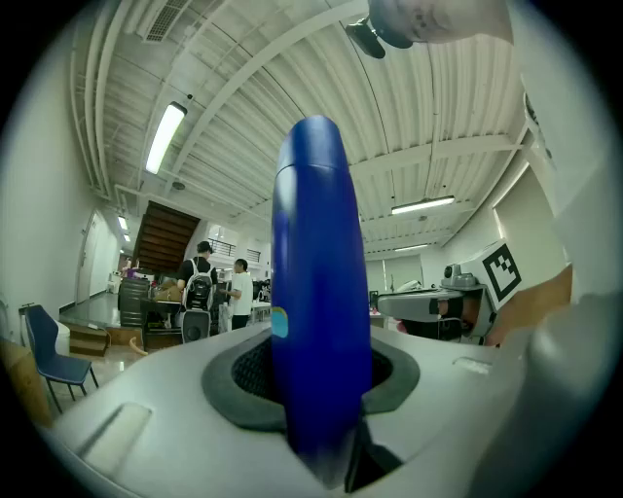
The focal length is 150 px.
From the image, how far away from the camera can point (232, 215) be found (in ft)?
10.775

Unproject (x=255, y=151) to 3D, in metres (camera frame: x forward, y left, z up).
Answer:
(1.638, 0.739, 1.274)

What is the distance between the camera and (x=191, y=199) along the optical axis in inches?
96.47

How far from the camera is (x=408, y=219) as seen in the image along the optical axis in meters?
3.256

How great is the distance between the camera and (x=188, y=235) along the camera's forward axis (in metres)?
3.078

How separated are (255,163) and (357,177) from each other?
146.2cm

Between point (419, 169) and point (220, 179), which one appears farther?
point (220, 179)

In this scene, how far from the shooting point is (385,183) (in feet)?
7.388

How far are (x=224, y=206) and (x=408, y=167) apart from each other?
11.712ft

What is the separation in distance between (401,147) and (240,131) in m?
2.011

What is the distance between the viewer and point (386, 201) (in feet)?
9.080

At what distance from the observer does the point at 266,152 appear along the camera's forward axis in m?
1.672

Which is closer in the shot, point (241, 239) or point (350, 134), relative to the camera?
point (350, 134)

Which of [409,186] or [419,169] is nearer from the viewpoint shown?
[419,169]

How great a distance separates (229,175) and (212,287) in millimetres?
1706

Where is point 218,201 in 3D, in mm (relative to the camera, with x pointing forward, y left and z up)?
(2694, 1960, 985)

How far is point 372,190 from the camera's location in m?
2.449

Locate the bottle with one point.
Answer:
(317, 293)
